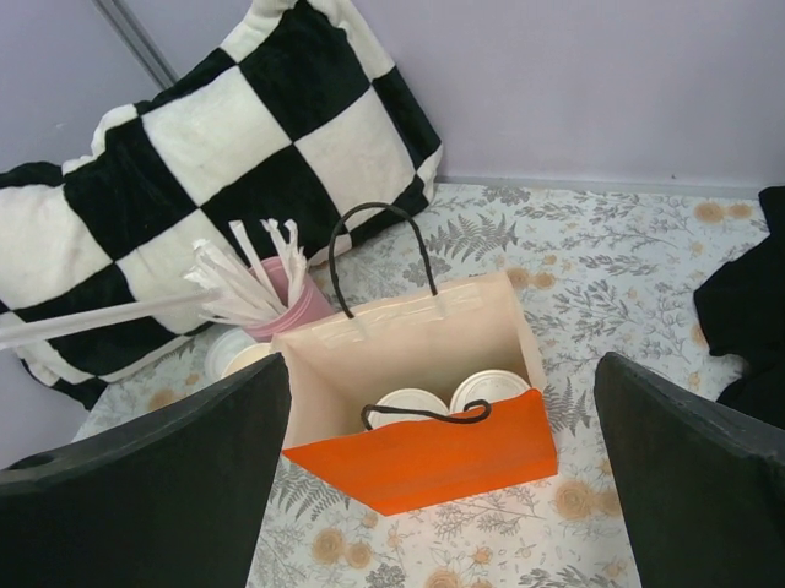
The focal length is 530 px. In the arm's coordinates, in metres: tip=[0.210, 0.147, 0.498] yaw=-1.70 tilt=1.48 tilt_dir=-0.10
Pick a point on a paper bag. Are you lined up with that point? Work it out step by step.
Paper bag: pixel (418, 339)
Where the gripper would land if it went straight down: (558, 582)
Gap right in the image ≈ -0.101 m
Gap up in the image ≈ 0.194 m
Image right, in the arm's axes = (cos(yaw), sin(yaw)) = (cos(-1.70), sin(-1.70)) = (-0.129, -0.992)
Image up, in the arm's axes = (-sin(yaw), cos(yaw)) = (0.992, -0.129)
Move = gap right × image right + gap up × image up = -0.101 × (-0.129, -0.992) + 0.194 × (0.992, -0.129) = (0.205, 0.075) m
New position = tip + move = (0.210, 0.147) + (0.205, 0.075) = (0.415, 0.222) m
Distance to move = √(0.205² + 0.075²) = 0.218 m
Lined up (within 0.02 m)? 0.218 ≥ 0.02, so no
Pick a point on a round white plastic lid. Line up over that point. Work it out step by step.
Round white plastic lid: pixel (418, 398)
Where the gripper would land if it went straight down: (558, 582)
Gap right in the image ≈ -0.113 m
Gap up in the image ≈ 0.154 m
Image right, in the arm's axes = (cos(yaw), sin(yaw)) = (cos(-1.70), sin(-1.70)) = (-0.129, -0.992)
Image up, in the arm's axes = (-sin(yaw), cos(yaw)) = (0.992, -0.129)
Move = gap right × image right + gap up × image up = -0.113 × (-0.129, -0.992) + 0.154 × (0.992, -0.129) = (0.167, 0.092) m
New position = tip + move = (0.210, 0.147) + (0.167, 0.092) = (0.377, 0.239) m
Distance to move = √(0.167² + 0.092²) = 0.191 m
Lined up to begin with (within 0.02 m)? 0.191 ≥ 0.02, so no
